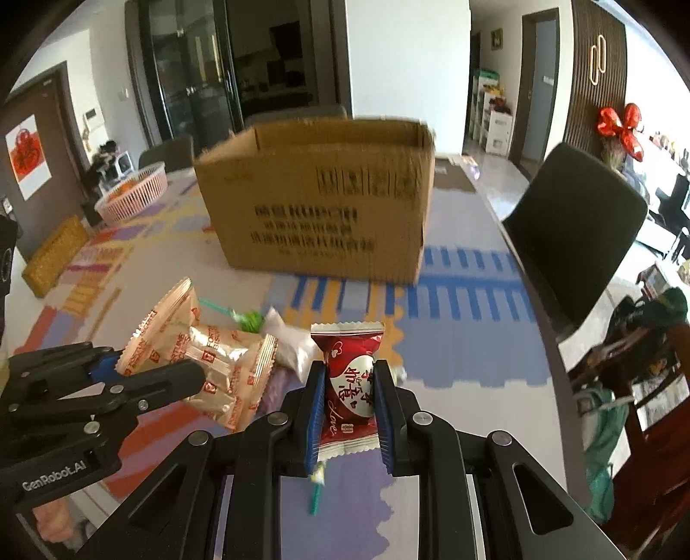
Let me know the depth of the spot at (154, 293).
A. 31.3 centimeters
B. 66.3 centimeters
A
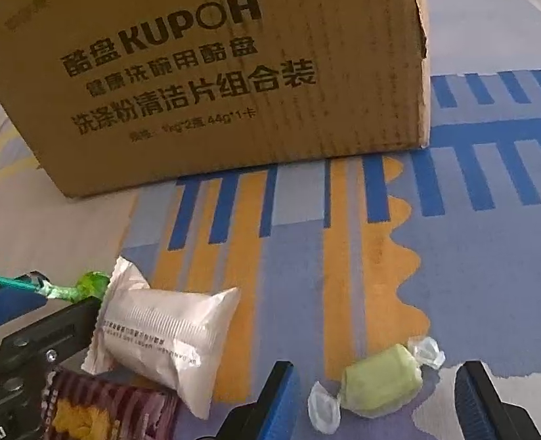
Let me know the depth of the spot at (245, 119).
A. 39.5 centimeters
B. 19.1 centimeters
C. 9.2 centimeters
B
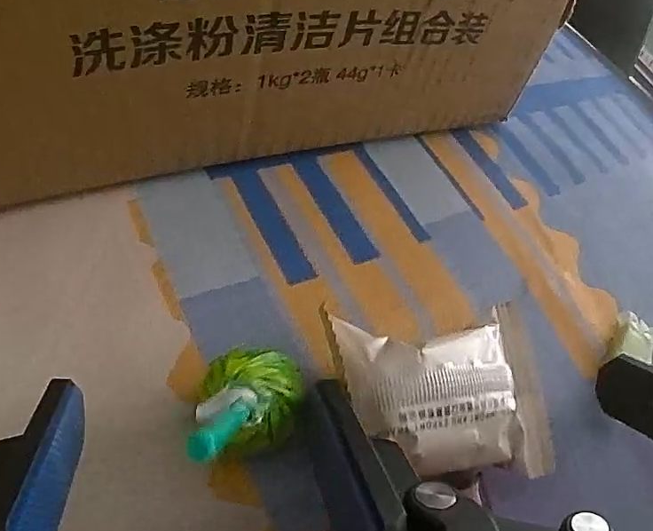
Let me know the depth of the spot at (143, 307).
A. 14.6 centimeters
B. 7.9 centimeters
A
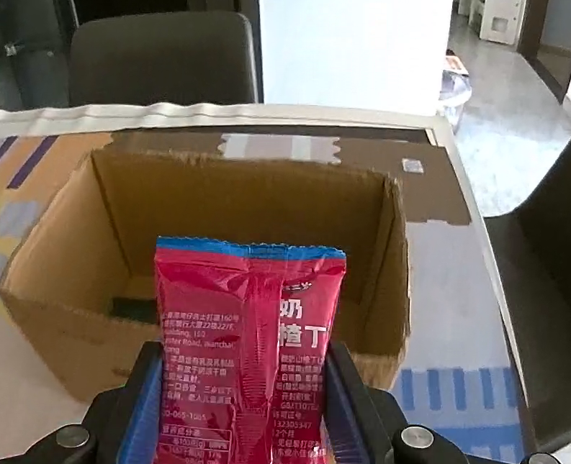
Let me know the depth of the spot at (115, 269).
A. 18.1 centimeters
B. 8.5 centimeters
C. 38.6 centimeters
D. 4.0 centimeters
C
